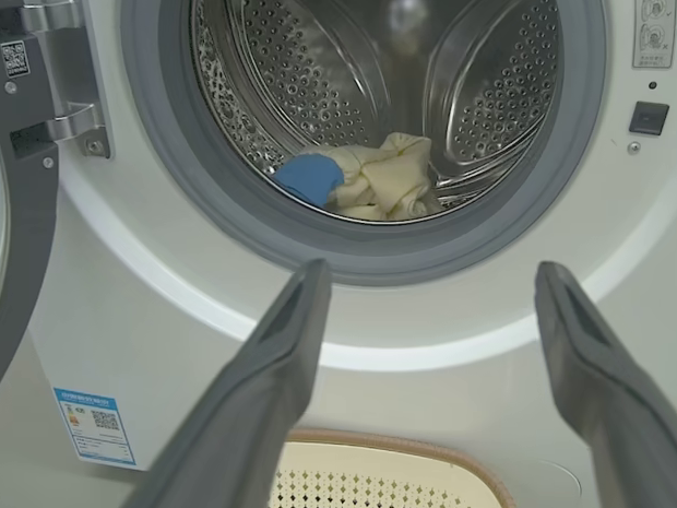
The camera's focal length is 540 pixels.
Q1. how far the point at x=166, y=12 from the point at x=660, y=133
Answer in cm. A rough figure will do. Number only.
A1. 34

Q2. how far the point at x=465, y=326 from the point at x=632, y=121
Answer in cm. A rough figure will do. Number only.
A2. 21

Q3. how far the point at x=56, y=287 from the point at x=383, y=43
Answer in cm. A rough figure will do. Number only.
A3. 45

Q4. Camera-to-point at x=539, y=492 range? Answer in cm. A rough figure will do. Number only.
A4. 54

